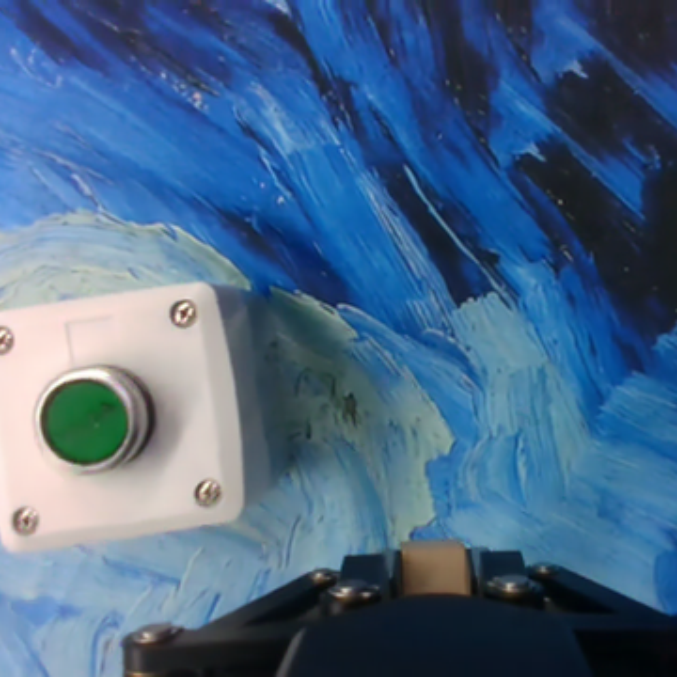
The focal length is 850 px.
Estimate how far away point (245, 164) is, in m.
0.305
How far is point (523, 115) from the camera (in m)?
0.305
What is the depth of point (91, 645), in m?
0.305
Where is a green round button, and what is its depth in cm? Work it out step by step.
Position in the image: (85, 414)
Edges: (54, 391), (115, 452)
Apparent size = sqrt((115 - 54)**2 + (452 - 391)**2) = 86 px
Physical size ~ 2.3 cm
Distance = focal length * physical size / apparent size = 850 * 2.3 / 86 = 22.7 cm
